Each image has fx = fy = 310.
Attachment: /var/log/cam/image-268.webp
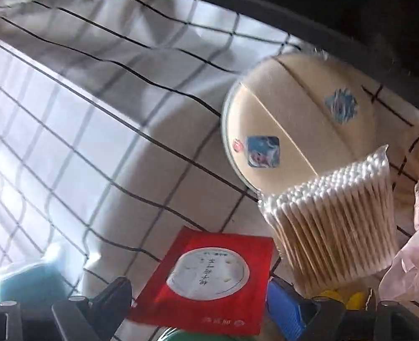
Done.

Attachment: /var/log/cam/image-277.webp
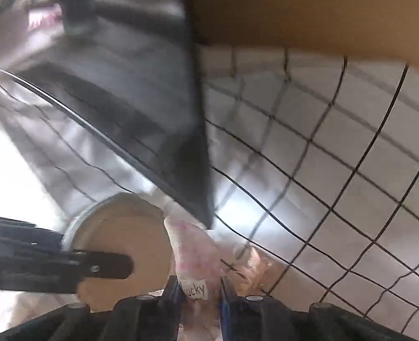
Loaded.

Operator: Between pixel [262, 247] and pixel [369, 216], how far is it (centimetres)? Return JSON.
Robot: {"result_cm": 11.2}
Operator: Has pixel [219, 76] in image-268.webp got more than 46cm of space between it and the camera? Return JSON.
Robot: {"result": false}
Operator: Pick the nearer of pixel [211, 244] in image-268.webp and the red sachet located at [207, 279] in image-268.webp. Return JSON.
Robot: {"result": "red sachet located at [207, 279] in image-268.webp"}
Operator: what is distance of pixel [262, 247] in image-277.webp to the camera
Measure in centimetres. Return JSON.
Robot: {"result_cm": 30.1}
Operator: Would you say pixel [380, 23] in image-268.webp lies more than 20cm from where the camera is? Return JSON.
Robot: {"result": false}
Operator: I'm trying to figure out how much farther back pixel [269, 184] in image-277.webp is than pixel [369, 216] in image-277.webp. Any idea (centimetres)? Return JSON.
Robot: {"result_cm": 5.9}
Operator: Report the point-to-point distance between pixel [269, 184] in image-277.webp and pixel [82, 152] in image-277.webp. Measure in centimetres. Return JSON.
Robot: {"result_cm": 26.0}
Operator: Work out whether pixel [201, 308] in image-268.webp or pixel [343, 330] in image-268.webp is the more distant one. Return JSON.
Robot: {"result": "pixel [201, 308] in image-268.webp"}
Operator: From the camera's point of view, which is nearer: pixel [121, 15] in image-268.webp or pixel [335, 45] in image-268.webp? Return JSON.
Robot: {"result": "pixel [335, 45] in image-268.webp"}
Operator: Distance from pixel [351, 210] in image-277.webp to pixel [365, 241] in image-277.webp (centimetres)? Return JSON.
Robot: {"result_cm": 3.0}
